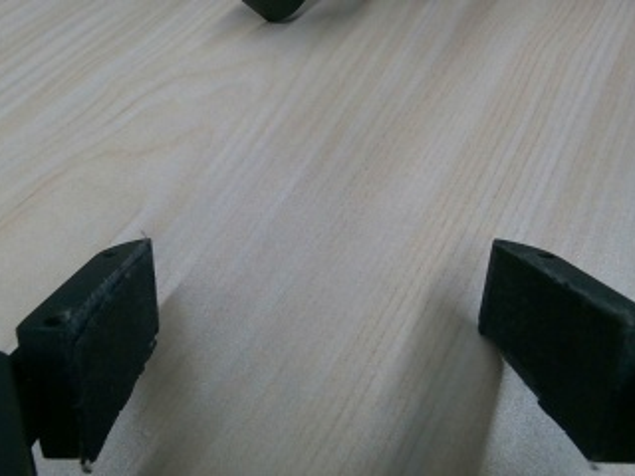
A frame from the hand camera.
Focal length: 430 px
Guess how far the spot at 24,119 is from the lens. Answer in m. Reply in plain English.
The depth of the spot at 24,119 is 0.129 m.
Of the spot at 381,258 and the spot at 616,338, which is a longer way from the camera? Reply in plain English.
Of the spot at 381,258 and the spot at 616,338, the camera is farther from the spot at 381,258.
Compute the depth of the spot at 520,88 in camera coordinates. Answer in m. Reply in plain English.
The image puts the spot at 520,88 at a depth of 0.147 m.
I want the depth gap: how far behind the spot at 183,397 is the spot at 604,250 in m? Reply in plain English.
The range offset of the spot at 604,250 beyond the spot at 183,397 is 0.025 m.
If I'm looking through this camera, how far away is the spot at 241,348 in m? Reply in plain English.
From where the picture was taken, the spot at 241,348 is about 0.101 m away.
how far is the spot at 183,397 from the spot at 381,258 in real life
Answer in m. Reply in plain English.
The estimated distance from the spot at 183,397 to the spot at 381,258 is 0.059 m.
